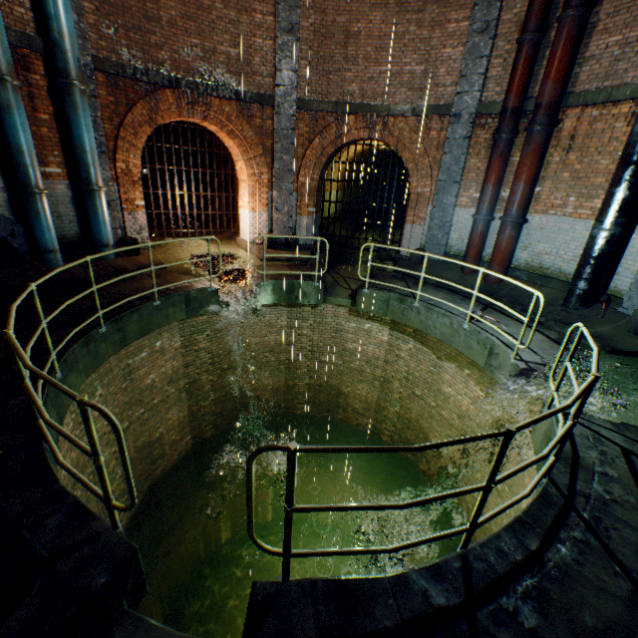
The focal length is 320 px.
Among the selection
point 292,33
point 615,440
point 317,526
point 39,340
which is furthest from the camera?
point 317,526

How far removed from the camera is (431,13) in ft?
29.3

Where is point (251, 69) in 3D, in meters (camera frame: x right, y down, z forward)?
(-2.03, -7.52, 9.60)

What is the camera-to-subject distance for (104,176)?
328 inches

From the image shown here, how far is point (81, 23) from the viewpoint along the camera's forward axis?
281 inches

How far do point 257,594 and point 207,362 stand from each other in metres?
7.34

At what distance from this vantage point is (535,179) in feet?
27.9

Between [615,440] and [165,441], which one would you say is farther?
[165,441]

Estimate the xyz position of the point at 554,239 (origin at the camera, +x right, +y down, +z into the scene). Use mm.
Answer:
(6178, -2077, 8359)

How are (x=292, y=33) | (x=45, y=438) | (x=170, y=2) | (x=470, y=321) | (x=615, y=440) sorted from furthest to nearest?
(x=292, y=33), (x=170, y=2), (x=470, y=321), (x=615, y=440), (x=45, y=438)

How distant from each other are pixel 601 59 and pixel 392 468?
11.8 meters

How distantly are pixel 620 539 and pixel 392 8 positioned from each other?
12.6 meters

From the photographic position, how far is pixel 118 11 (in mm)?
7684

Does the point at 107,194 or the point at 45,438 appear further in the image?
the point at 107,194

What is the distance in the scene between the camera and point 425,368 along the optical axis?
866 centimetres

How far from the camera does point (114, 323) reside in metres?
5.93

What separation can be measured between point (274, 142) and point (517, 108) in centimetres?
691

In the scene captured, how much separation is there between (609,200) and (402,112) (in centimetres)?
615

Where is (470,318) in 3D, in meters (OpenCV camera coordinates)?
(3.38, -0.01, 7.15)

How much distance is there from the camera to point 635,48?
663 cm

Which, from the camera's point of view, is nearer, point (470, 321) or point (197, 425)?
point (470, 321)

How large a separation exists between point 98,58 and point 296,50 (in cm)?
529

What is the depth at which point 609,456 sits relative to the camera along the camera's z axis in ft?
11.9
